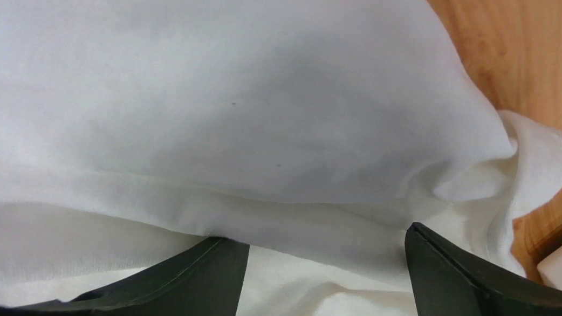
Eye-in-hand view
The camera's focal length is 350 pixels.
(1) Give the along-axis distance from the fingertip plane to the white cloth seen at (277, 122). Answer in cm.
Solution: 1.7cm
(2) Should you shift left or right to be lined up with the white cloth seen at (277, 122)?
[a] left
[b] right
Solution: a
